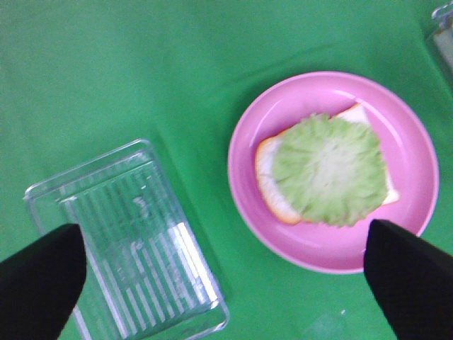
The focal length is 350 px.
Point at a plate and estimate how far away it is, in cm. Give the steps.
Pixel: (318, 247)
Edge pixels: (246, 222), (416, 116)
Size in pixels = √((416 - 246)² + (222 - 116)²) = 200 px
Actual size ≈ 20.4 cm
Distance from the camera = focal length × actual size / size in pixels = 350 × 20.4 / 200 = 35.7 cm
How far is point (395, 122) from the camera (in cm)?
37.6
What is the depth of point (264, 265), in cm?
37.8
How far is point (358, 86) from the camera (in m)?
0.372
